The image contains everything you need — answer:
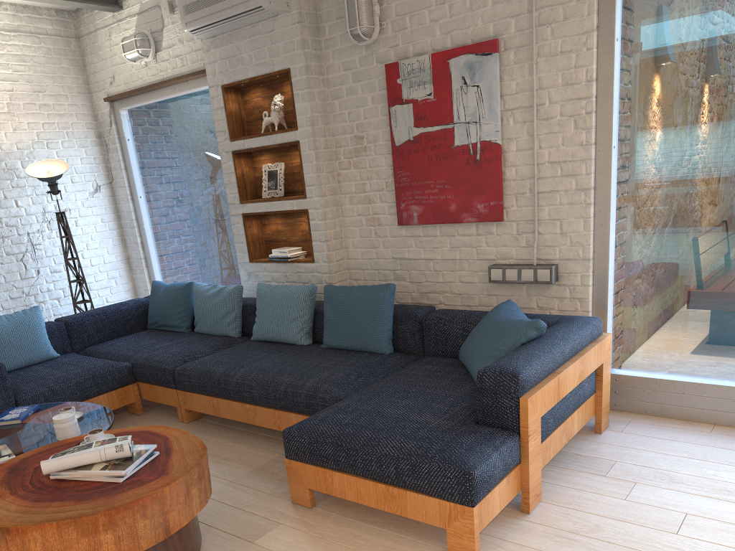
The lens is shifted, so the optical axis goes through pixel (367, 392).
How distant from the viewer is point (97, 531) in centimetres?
218

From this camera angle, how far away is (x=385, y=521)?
2768 millimetres

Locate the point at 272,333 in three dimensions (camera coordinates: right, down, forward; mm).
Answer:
(-644, -399, 4238)

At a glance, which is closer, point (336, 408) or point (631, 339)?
point (336, 408)

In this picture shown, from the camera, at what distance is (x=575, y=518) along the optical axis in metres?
2.64

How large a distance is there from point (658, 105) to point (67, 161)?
4.84m

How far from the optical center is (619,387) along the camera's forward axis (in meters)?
3.61

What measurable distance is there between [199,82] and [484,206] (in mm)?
2654

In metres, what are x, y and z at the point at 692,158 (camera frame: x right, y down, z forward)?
(1.60, -1.15, 3.09)

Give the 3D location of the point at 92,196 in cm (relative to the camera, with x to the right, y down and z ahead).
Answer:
(-255, -181, 579)

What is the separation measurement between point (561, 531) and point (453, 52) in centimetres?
266

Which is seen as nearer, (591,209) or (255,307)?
(591,209)

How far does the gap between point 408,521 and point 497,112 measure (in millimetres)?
2296

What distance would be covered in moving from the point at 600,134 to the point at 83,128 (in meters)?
4.59

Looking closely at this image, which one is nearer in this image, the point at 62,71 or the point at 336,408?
the point at 336,408

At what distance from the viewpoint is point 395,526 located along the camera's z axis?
2.72m

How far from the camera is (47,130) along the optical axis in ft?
17.7

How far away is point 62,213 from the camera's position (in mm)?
5221

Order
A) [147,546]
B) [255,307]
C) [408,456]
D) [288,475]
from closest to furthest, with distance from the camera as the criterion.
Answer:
1. [147,546]
2. [408,456]
3. [288,475]
4. [255,307]

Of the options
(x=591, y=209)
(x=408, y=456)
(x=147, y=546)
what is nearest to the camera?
(x=147, y=546)

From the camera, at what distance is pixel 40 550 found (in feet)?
7.13

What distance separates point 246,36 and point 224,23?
162 mm

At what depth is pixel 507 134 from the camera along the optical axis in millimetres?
3499
